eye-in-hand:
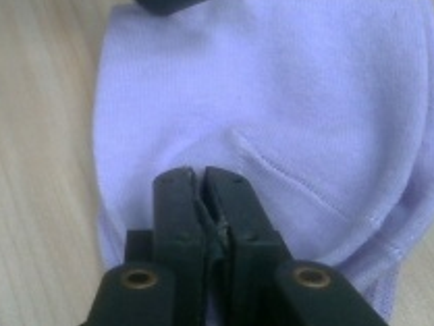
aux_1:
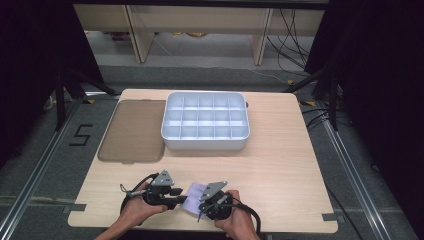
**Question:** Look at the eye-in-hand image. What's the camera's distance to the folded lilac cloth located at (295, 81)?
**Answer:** The depth is 10.7 cm.

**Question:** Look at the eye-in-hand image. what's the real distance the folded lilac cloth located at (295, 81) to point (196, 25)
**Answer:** My estimate is 3.9 cm.

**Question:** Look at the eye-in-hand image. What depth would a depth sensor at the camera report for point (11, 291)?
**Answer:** Close to 11.2 cm.

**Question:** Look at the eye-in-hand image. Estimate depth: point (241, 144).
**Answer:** 10.0 cm or so.

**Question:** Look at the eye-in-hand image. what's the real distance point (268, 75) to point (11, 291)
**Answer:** My estimate is 8.5 cm.

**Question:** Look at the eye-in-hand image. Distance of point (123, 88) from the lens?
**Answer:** 11.0 cm or so.

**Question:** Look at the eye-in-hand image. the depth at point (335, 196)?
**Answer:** Maybe 9.3 cm.

